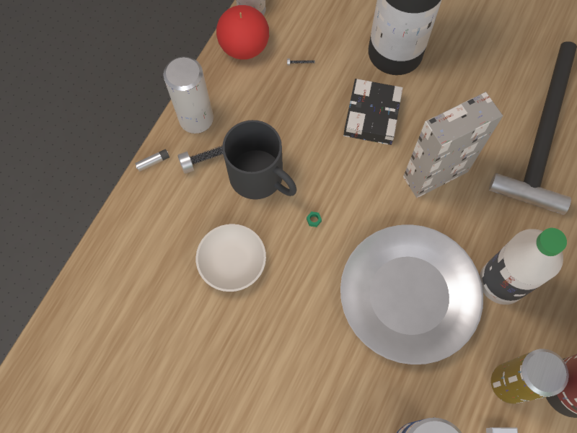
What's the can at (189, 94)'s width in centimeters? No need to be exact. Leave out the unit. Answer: 5
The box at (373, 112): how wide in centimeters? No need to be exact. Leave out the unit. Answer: 7
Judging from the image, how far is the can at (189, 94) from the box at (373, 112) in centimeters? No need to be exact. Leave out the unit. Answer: 28
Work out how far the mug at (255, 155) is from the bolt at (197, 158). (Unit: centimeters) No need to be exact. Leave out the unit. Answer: 9
